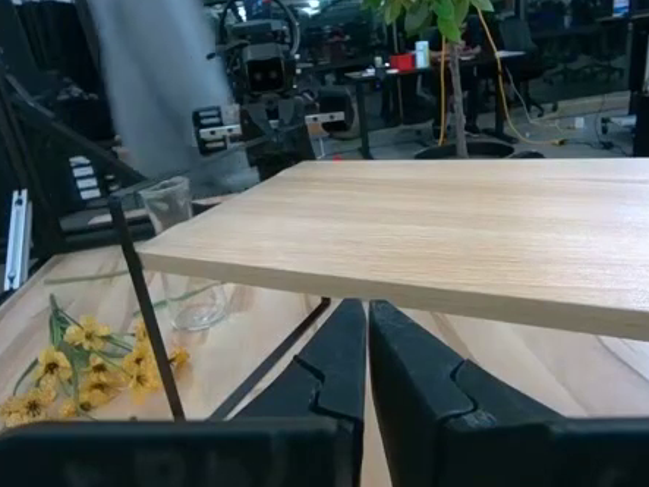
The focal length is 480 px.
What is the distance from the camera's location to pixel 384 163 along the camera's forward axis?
1.236 feet

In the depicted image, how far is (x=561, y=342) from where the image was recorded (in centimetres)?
37.1

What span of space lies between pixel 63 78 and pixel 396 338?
207.8 cm

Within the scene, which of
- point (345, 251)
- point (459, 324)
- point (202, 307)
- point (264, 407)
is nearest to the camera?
point (264, 407)

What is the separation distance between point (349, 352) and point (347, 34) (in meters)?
4.573

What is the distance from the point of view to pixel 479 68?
4.602m

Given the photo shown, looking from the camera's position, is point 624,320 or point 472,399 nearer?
point 472,399

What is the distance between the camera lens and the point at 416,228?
0.816ft

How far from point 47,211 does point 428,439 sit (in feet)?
2.539

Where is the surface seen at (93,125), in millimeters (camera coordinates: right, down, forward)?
(-921, -470, 1899)

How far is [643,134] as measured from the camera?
323.5 centimetres

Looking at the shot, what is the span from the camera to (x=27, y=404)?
1.174ft

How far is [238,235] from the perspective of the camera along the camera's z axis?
27.3 cm

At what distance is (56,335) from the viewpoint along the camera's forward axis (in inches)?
17.67

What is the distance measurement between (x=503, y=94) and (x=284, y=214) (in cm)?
482.6

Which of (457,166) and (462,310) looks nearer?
(462,310)

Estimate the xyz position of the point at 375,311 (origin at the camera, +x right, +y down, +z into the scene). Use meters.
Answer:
(0.010, 0.014, 0.097)

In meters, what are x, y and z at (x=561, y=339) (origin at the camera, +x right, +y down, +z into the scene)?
(0.188, 0.076, 0.375)

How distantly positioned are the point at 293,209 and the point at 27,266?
0.526m

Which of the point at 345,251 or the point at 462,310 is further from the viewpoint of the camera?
the point at 345,251

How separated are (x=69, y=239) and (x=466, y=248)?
69.1 cm

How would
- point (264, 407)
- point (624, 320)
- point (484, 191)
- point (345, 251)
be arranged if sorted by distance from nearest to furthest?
1. point (264, 407)
2. point (624, 320)
3. point (345, 251)
4. point (484, 191)

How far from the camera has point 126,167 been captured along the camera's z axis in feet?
2.292
